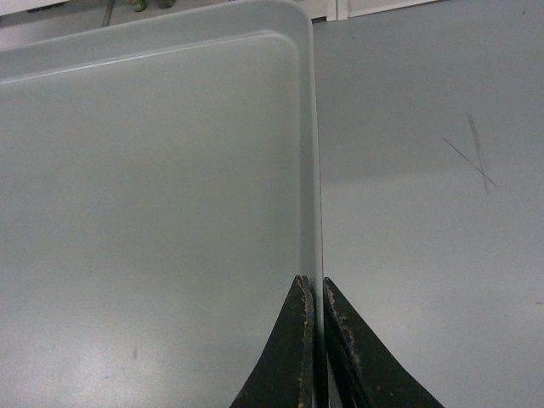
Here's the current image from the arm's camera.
What's the distance from my viewpoint to the spot at pixel 12,101?
Answer: The spot at pixel 12,101 lies at roughly 19.5 centimetres from the camera.
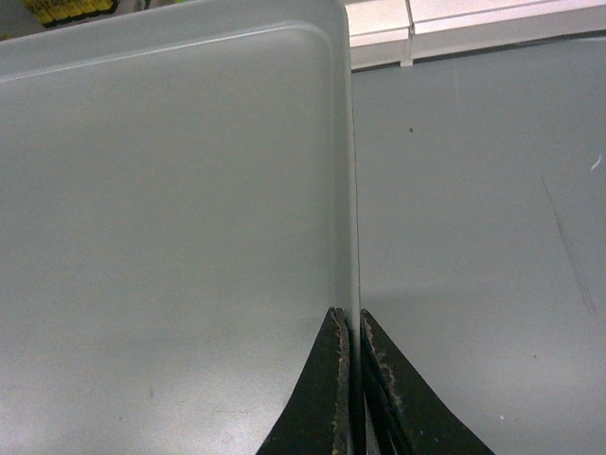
What's the distance from my viewpoint to the spot at pixel 246,371?
Answer: The spot at pixel 246,371 lies at roughly 10.8 centimetres from the camera.
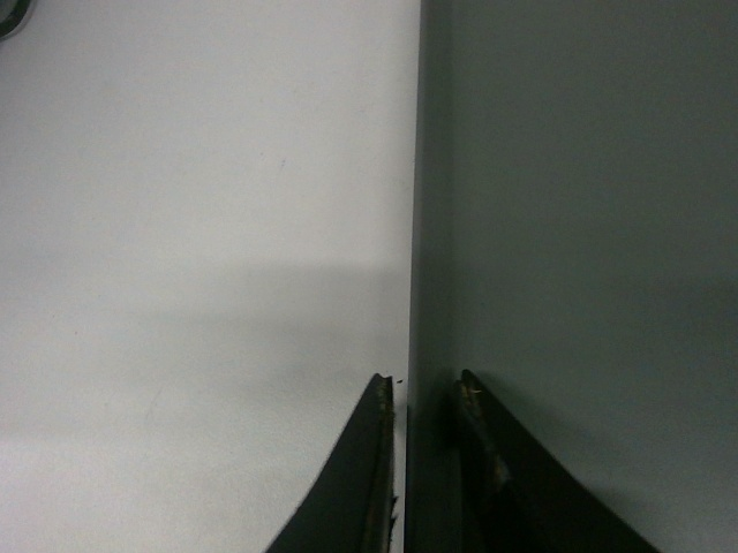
What's the distance from my viewpoint to the spot at pixel 99,407?
Answer: The spot at pixel 99,407 lies at roughly 12.3 centimetres from the camera.
